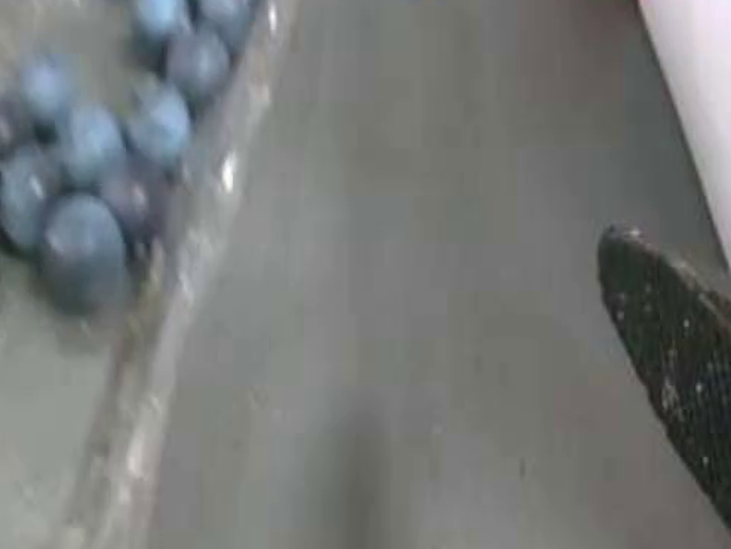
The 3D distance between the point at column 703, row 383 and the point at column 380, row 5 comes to 19.3 centimetres.
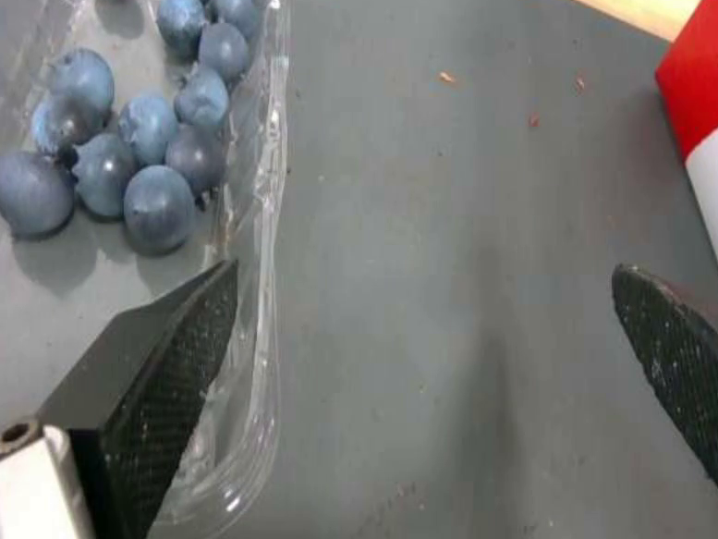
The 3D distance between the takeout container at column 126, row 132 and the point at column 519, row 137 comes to 17.4 centimetres.
